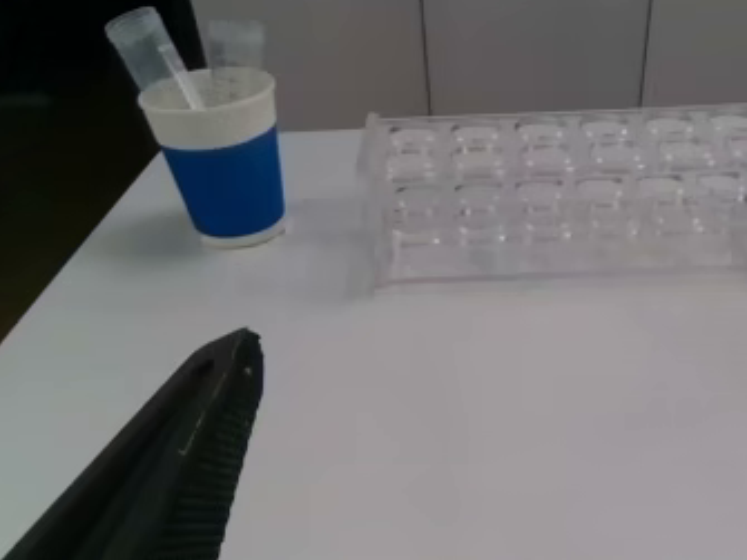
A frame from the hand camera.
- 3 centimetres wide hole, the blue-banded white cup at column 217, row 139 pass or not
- No
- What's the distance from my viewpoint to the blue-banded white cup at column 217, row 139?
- About 40.6 centimetres
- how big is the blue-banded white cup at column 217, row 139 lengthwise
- About 10.5 centimetres
